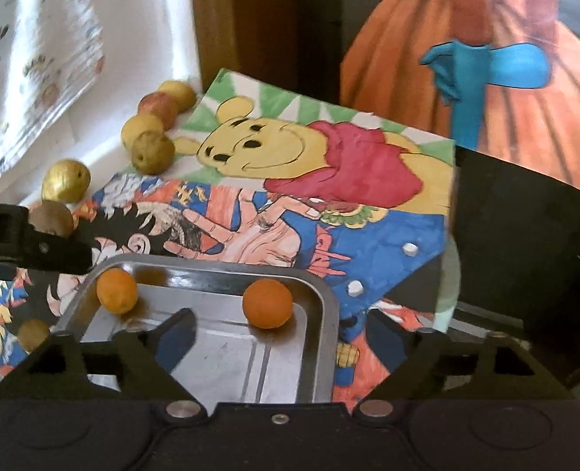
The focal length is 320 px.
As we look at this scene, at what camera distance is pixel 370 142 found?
397 mm

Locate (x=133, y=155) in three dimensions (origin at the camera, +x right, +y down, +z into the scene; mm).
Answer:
(-173, -89, 329)

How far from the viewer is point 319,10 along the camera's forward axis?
1.733ft

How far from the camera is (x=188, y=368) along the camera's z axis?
0.632 ft

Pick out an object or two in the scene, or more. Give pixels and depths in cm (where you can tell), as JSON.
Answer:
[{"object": "metal tray", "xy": [316, 354], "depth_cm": 18.5}, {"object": "blue glove", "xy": [492, 63], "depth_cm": 44.7}, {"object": "brown wooden post", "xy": [242, 6], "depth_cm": 41.2}, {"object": "white printed cloth", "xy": [4, 41]}]

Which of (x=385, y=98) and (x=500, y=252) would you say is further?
(x=500, y=252)

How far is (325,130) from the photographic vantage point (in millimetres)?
415

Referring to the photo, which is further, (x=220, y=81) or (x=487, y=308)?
(x=487, y=308)

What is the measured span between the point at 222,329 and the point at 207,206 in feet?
0.41

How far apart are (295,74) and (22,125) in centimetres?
52.7

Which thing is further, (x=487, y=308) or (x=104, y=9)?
(x=487, y=308)

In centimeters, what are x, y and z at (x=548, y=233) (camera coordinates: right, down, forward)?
(60.3, -0.5, 59.1)

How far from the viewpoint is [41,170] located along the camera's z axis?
1.152ft

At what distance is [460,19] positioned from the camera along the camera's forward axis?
42.3 centimetres

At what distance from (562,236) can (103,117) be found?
0.95 meters

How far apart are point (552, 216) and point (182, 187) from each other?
29.12 inches

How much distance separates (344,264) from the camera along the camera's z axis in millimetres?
236

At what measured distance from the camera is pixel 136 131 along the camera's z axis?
369 mm
